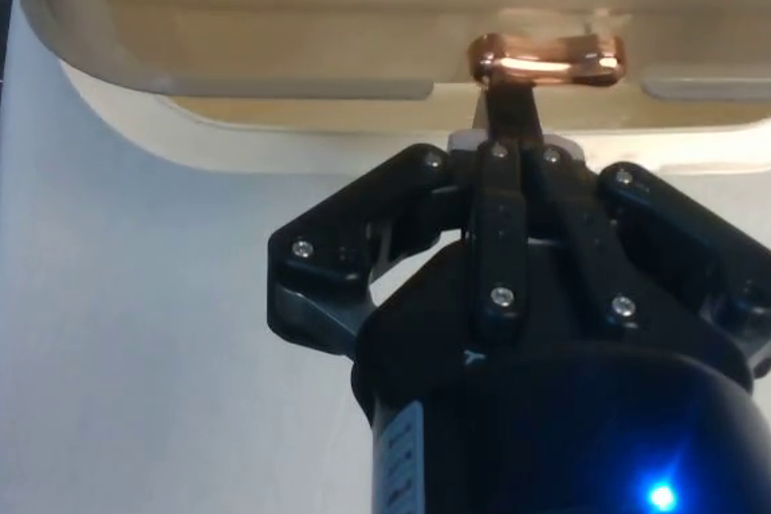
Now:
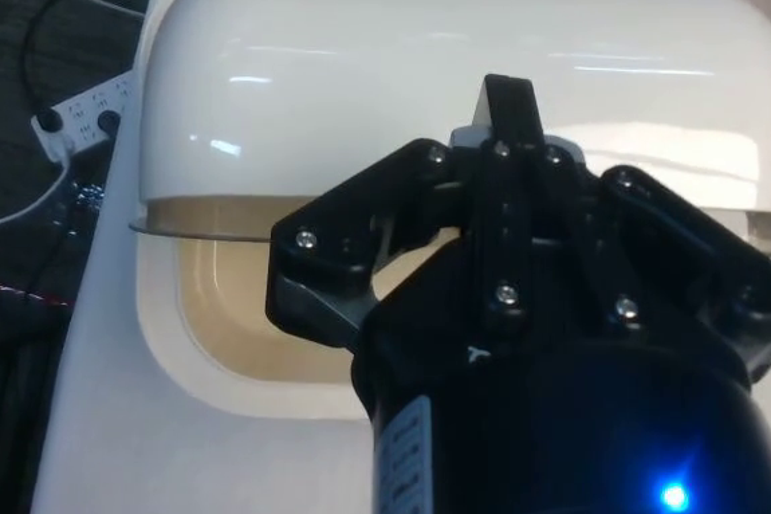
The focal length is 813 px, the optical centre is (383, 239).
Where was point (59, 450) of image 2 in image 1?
[9, 231]
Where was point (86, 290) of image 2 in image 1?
[16, 32]
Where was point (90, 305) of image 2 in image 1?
[23, 51]
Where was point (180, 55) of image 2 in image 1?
out of view
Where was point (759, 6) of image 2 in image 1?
out of view
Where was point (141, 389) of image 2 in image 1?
[99, 158]
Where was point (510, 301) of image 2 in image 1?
moved
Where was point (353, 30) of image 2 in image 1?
out of view
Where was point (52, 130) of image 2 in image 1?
out of view
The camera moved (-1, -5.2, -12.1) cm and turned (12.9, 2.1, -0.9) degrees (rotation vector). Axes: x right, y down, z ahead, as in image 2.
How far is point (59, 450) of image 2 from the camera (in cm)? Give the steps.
Match in image 1: (9, 231)
Lens distortion: small
With the camera's turn undone = (9, 231) rotated by (-12.9, -2.1, 0.9) degrees = (-38, 412)
Shift in x = -38 - 59 = -97 px
Pixels from centre = -38 - 383 = -421 px
Depth = (focal length * move right - pixels from centre * move ahead) / shift = (813 * (-1) - (-421) * (-12.1)) / (-97) = (-813 - 5094.1) / (-97) = -5907.1 / (-97) = 60.9 cm
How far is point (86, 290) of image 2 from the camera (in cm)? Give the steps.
Match in image 1: (16, 32)
Lens distortion: small
With the camera's turn undone = (16, 32) rotated by (-12.9, -2.1, 0.9) degrees = (-6, 212)
Shift in x = -6 - 86 = -92 px
Pixels from centre = -6 - 383 = -389 px
Depth = (focal length * move right - pixels from centre * move ahead) / shift = (813 * (-1) - (-389) * (-12.1)) / (-92) = (-813 - 4706.9) / (-92) = -5519.9 / (-92) = 60.0 cm
